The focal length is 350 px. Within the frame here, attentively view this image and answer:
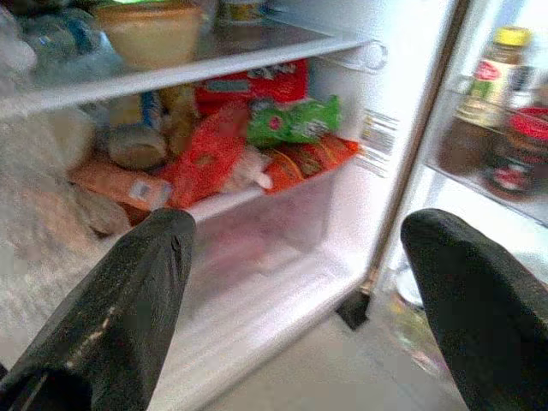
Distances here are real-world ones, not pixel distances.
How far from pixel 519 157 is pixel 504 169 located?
0.93 inches

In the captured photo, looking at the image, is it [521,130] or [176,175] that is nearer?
[521,130]

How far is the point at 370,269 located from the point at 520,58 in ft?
1.60

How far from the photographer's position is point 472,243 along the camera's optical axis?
0.244 feet

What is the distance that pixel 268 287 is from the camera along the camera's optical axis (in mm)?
773

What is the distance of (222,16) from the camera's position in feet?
2.01

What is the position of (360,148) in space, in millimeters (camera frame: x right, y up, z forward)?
(156, 107, 656)

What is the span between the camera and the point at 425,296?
0.09m

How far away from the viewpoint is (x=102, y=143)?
0.50m

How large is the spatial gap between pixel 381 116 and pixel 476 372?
57.6 centimetres

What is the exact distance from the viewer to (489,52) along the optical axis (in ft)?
1.45

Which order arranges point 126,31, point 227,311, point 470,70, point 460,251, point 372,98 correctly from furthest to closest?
point 227,311 > point 372,98 > point 470,70 > point 126,31 > point 460,251

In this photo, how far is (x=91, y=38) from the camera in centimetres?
43.5

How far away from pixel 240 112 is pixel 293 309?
0.43 m

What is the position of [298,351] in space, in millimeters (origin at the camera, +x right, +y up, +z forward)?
(47, -318, 762)

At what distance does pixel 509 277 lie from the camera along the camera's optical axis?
2.53 inches

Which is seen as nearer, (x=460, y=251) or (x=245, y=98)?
(x=460, y=251)

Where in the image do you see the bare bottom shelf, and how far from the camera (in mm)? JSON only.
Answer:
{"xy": [256, 282], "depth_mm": 754}
